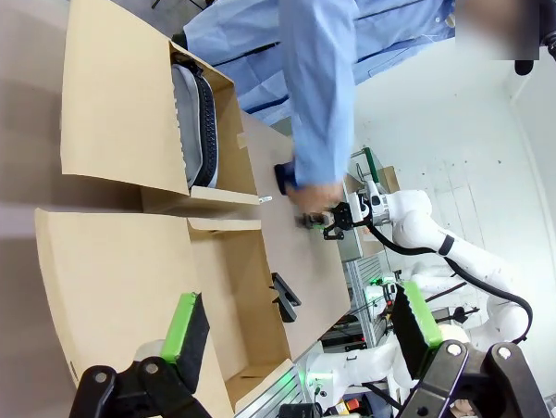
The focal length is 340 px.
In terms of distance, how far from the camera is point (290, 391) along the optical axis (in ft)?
2.90

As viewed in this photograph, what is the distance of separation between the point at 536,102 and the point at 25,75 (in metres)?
3.71

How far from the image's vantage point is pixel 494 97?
9.924 ft

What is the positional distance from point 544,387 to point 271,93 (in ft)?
12.28

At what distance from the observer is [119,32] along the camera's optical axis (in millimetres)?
318

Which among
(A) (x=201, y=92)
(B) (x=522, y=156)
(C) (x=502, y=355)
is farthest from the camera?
(B) (x=522, y=156)

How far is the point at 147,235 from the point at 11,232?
0.15m

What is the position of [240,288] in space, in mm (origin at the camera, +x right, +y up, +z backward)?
(-66, -138, -568)

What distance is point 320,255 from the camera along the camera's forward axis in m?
1.02

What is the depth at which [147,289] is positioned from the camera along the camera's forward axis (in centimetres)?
28.7

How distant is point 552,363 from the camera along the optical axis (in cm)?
226.3

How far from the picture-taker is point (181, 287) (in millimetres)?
336

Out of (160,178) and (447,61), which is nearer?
(160,178)

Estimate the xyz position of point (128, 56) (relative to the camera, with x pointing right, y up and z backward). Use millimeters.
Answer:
(-173, 175, -331)

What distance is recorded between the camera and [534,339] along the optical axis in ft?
7.97

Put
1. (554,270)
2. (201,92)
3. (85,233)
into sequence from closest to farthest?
(85,233) → (201,92) → (554,270)

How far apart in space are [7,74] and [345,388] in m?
1.14

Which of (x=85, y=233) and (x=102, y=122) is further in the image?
(x=102, y=122)

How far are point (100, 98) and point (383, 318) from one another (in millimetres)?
2250

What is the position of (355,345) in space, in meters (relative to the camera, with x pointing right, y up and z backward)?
(0.482, -0.847, -1.936)

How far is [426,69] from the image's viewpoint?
282.9 cm

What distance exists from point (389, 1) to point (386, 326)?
214.4 cm

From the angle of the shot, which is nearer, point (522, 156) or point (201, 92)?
point (201, 92)
